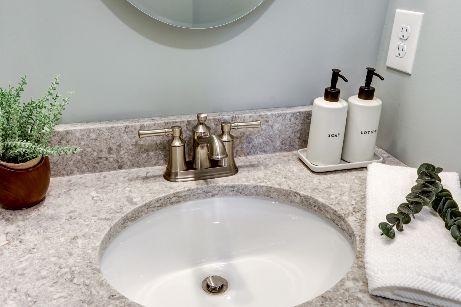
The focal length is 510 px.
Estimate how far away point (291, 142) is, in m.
1.10
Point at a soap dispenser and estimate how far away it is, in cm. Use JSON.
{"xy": [328, 126], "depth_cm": 99.8}
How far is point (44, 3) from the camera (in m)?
0.90
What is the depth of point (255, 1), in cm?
97.8
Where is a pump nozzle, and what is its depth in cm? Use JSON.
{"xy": [332, 88], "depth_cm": 99.2}
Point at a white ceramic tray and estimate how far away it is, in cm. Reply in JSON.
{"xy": [338, 165], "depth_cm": 102.7}
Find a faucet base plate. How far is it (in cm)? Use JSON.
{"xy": [200, 172], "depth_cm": 99.4}
